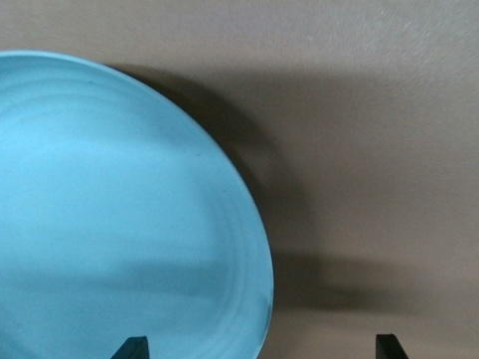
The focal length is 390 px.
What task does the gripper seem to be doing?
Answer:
It seems to be positioned over the rim of a plate, perhaps to pick it up or just after setting it down.
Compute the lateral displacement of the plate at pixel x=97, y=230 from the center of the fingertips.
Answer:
8.9 cm left
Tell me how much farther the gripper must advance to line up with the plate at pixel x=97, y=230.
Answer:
approximately 4.2 cm
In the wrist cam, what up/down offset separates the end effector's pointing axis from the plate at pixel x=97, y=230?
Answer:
4.0 cm up
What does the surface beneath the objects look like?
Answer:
Plain, brownish-grey and smooth
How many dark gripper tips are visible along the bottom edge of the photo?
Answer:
Two
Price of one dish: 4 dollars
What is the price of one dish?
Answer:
4 dollars
